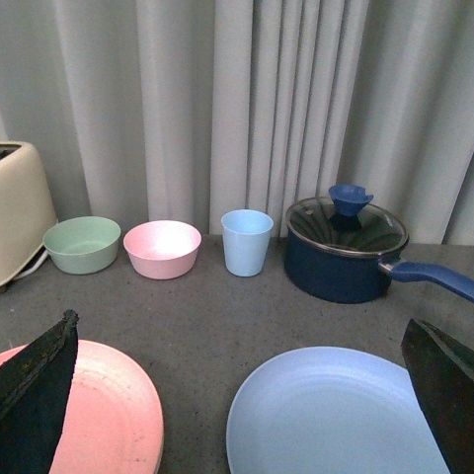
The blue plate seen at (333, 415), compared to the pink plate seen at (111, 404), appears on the right side in the image.
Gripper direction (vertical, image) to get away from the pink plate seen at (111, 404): up.
